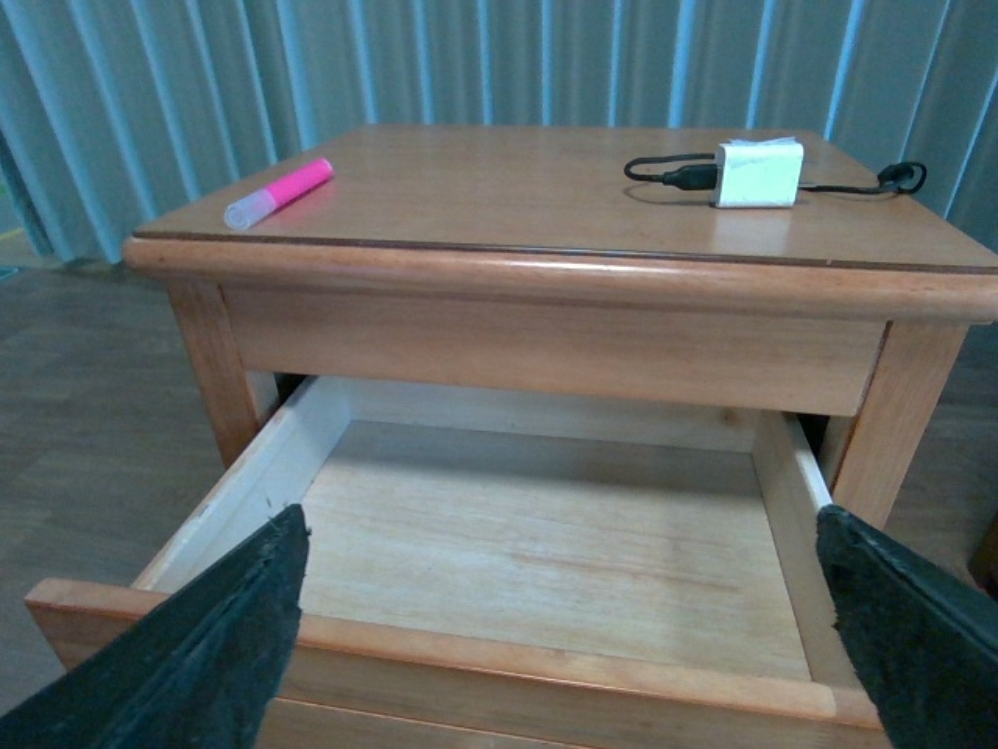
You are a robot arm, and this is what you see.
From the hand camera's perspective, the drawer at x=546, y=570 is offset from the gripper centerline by 0.23 metres down.
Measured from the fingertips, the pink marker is 0.37 metres away.
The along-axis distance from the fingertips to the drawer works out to 0.21 metres.
